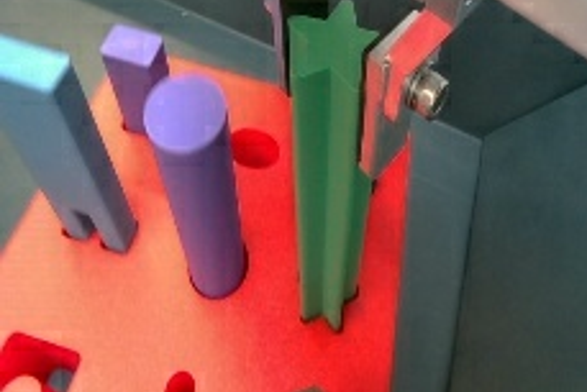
Query: Please tell me the depth of the purple cylinder at [185, 116] as seen from the camera. Round it. Answer in a sentence.
Result: In this image, the depth of the purple cylinder at [185, 116] is roughly 16 centimeters.
Query: Can I get the width of the purple cylinder at [185, 116]? Round it. Answer in a sentence.
Result: The estimated width of the purple cylinder at [185, 116] is 3 centimeters.
